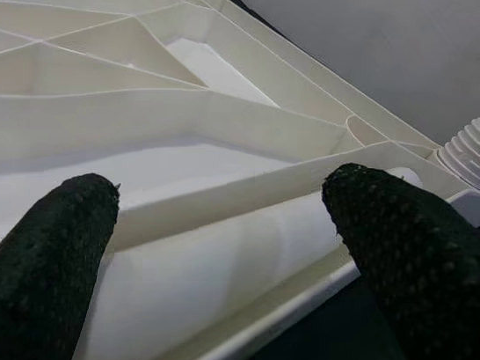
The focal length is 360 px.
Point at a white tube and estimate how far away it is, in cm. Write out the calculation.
Position in the image: (164, 290)
Edges: (173, 237), (219, 319)
Apparent size = √((219 − 173)² + (319 − 237)²) = 94 px
Real size ≈ 2.9 cm
Depth = focal length × real size / apparent size = 360 × 2.9 / 94 = 11.1 cm
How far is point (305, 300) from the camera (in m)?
0.12
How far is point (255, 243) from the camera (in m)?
0.13
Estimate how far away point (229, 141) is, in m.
0.22
